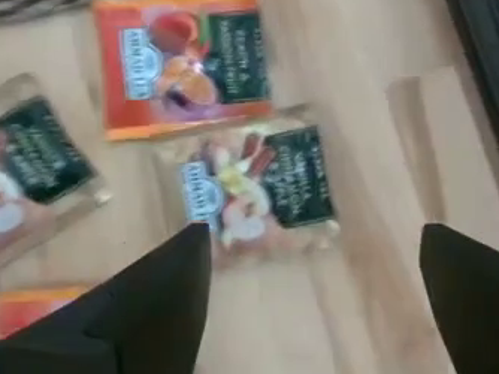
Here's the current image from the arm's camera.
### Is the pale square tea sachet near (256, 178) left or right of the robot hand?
The answer is left.

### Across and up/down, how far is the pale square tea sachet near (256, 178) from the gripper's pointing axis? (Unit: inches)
It's 0.7 in left and 1.3 in down.

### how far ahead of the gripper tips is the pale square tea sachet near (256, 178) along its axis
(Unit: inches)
4.4 in in the pointing direction.

